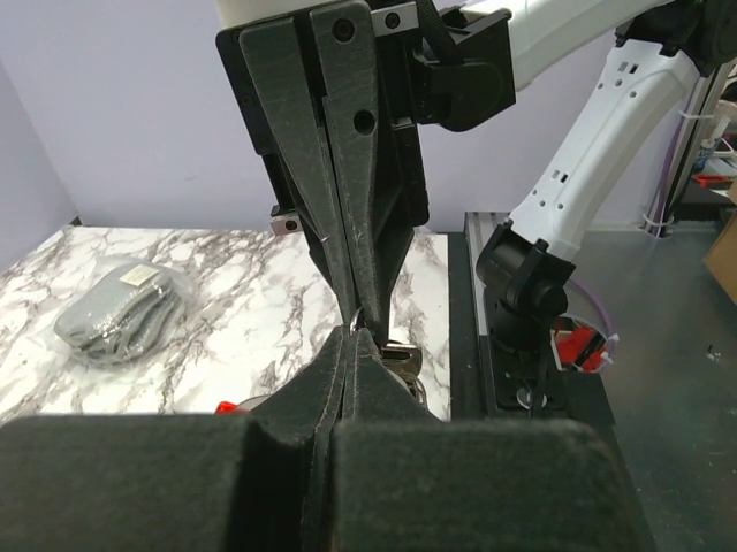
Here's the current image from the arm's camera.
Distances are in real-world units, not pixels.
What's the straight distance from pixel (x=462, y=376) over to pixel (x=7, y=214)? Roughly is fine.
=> 765 mm.
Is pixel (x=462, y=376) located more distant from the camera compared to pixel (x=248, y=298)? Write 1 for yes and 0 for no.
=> 0
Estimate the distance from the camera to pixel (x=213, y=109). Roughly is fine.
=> 721 mm.
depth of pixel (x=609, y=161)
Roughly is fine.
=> 400 mm.
